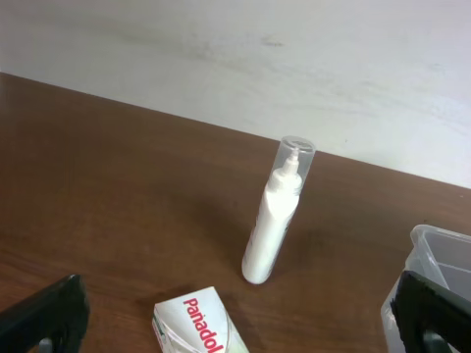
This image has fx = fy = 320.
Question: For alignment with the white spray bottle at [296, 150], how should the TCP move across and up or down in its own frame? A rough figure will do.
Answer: 42 millimetres right, then 22 millimetres down

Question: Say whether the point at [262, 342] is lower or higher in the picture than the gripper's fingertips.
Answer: lower

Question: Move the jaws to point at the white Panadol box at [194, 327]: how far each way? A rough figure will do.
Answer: 35 millimetres left, then 125 millimetres down

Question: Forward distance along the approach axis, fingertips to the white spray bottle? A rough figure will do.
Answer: 169 millimetres

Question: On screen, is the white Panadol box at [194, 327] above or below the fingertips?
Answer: below

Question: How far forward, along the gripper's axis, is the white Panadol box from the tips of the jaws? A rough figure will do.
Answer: 86 millimetres

